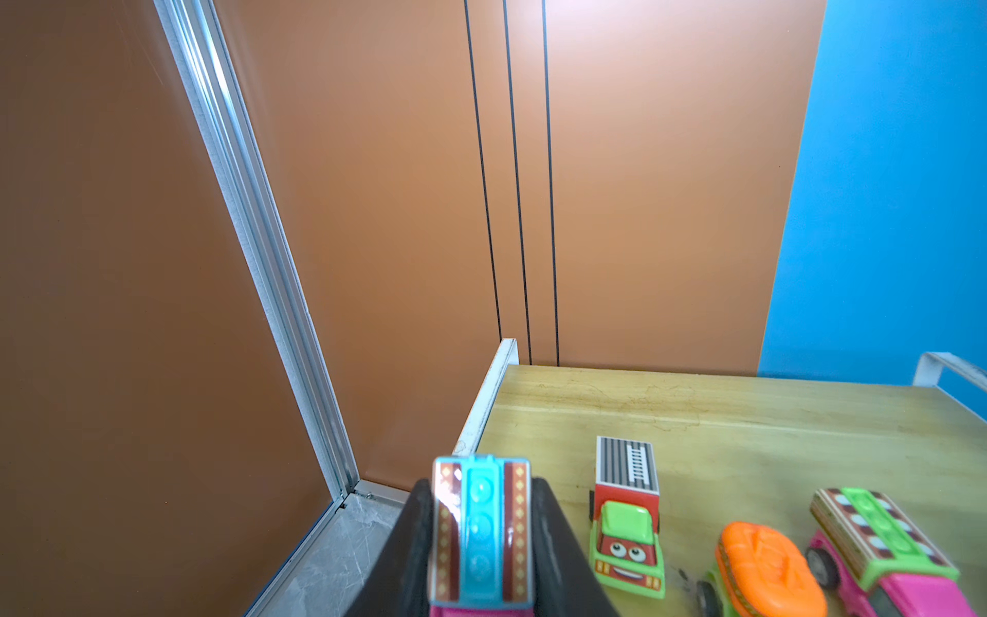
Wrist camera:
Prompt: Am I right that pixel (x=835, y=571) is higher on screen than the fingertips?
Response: Nope.

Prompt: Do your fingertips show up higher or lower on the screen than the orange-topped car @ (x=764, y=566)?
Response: In the photo, the fingertips appear higher than the orange-topped car @ (x=764, y=566).

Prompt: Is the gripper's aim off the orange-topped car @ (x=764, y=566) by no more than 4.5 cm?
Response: Nope

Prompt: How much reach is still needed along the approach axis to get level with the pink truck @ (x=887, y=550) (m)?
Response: 0.007 m forward.

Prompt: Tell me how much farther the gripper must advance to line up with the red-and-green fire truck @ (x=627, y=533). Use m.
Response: Around 0.024 m forward.

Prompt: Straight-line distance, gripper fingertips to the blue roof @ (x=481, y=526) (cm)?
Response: About 1.6 cm from the blue roof @ (x=481, y=526).

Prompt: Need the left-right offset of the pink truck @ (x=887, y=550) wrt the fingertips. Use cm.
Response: 14.2 cm to the right.

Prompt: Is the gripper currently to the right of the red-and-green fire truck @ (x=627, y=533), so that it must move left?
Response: Nope

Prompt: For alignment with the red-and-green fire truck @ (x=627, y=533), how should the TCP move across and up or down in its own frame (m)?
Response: Move the gripper 0.062 m to the right and 0.058 m down.

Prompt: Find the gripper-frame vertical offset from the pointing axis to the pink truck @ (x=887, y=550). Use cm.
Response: In the end effector's frame, the vertical correction needed to align with the pink truck @ (x=887, y=550) is 4.0 cm down.

